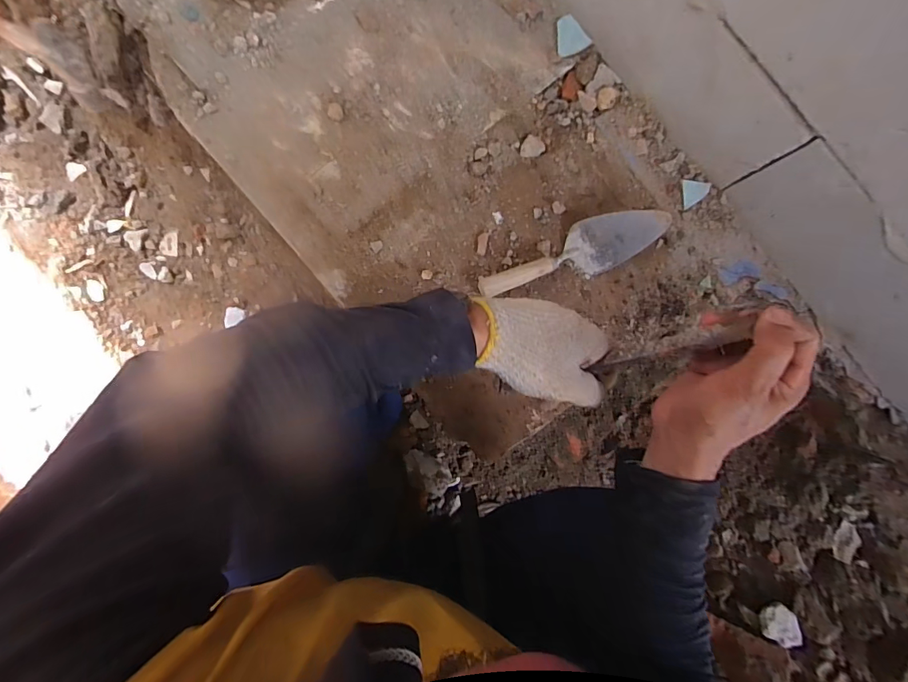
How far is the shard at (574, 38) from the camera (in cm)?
74.4
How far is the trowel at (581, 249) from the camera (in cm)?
71.3
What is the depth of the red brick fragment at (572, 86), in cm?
75.5
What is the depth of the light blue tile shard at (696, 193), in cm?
74.4
